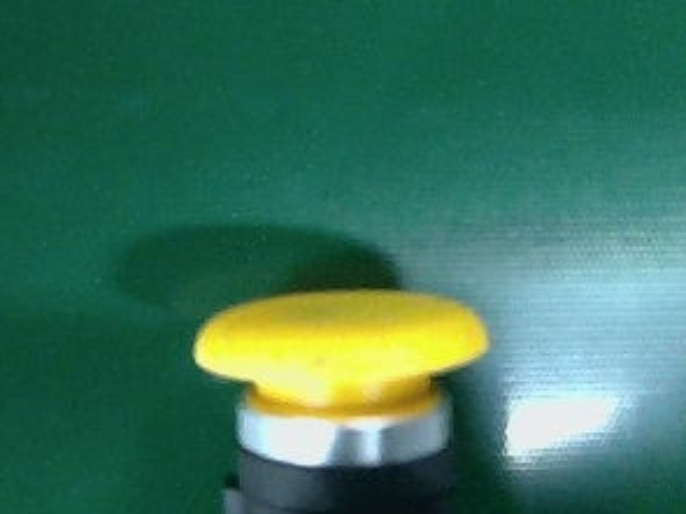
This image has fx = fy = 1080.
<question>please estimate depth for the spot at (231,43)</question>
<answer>6.0 inches.</answer>
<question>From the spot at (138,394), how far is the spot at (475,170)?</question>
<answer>2.4 inches.</answer>
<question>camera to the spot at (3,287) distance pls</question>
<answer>6.0 inches.</answer>
